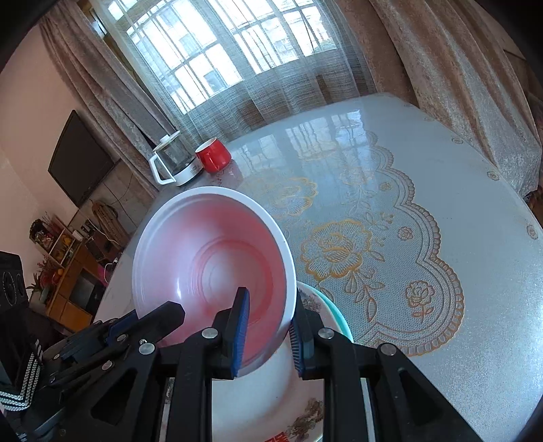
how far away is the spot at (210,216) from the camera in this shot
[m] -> Roughly 0.140 meters
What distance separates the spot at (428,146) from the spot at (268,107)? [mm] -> Roughly 815 millimeters
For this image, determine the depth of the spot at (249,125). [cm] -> Roughly 100.0 centimeters
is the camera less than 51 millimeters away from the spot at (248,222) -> No
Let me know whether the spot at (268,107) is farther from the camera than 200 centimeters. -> No
